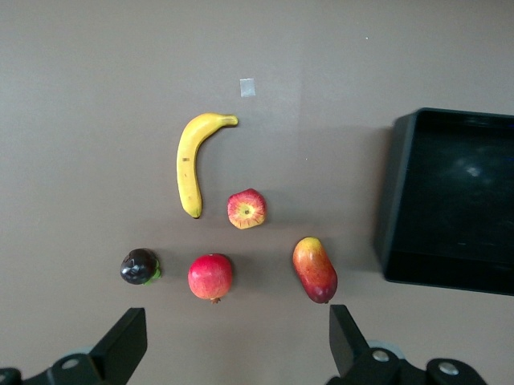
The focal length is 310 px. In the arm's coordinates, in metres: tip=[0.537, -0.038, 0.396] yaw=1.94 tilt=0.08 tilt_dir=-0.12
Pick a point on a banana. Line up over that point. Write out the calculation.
Banana: pixel (190, 164)
Spot straight below the gripper: (262, 197)
Offset right in the picture ≈ -0.120 m
Offset up in the picture ≈ 0.058 m
Picture right, in the arm's axes = (cos(yaw), sin(yaw)) = (cos(1.94), sin(1.94)) = (-0.361, 0.933)
Picture up, in the arm's axes = (-sin(yaw), cos(yaw)) = (-0.933, -0.361)
Move = offset right × picture right + offset up × picture up = -0.120 × (-0.361, 0.933) + 0.058 × (-0.933, -0.361) = (-0.011, -0.133) m
Target = tip + move = (0.537, -0.038) + (-0.011, -0.133) = (0.526, -0.171) m
Distance to move = √((-0.011)² + (-0.133)²) = 0.133 m
Lined up to begin with (within 0.02 m)? 0.133 ≥ 0.02, so no
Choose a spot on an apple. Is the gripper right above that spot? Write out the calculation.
Apple: pixel (247, 210)
Spot straight below the gripper: (262, 197)
Offset right in the picture ≈ -0.023 m
Offset up in the picture ≈ -0.018 m
Picture right, in the arm's axes = (cos(yaw), sin(yaw)) = (cos(1.94), sin(1.94)) = (-0.361, 0.933)
Picture up, in the arm's axes = (-sin(yaw), cos(yaw)) = (-0.933, -0.361)
Move = offset right × picture right + offset up × picture up = -0.023 × (-0.361, 0.933) + (-0.018) × (-0.933, -0.361) = (0.025, -0.015) m
Target = tip + move = (0.537, -0.038) + (0.025, -0.015) = (0.562, -0.053) m
Distance to move = √(0.025² + (-0.015)²) = 0.029 m
Lined up (within 0.02 m)? 0.029 ≥ 0.02, so no
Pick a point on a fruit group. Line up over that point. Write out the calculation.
Fruit group: pixel (210, 277)
Spot straight below the gripper: (262, 197)
Offset right in the picture ≈ -0.088 m
Offset up in the picture ≈ -0.130 m
Picture right, in the arm's axes = (cos(yaw), sin(yaw)) = (cos(1.94), sin(1.94)) = (-0.361, 0.933)
Picture up, in the arm's axes = (-sin(yaw), cos(yaw)) = (-0.933, -0.361)
Move = offset right × picture right + offset up × picture up = -0.088 × (-0.361, 0.933) + (-0.130) × (-0.933, -0.361) = (0.153, -0.035) m
Target = tip + move = (0.537, -0.038) + (0.153, -0.035) = (0.690, -0.073) m
Distance to move = √(0.153² + (-0.035)²) = 0.157 m
Lined up to begin with (within 0.02 m)? 0.157 ≥ 0.02, so no
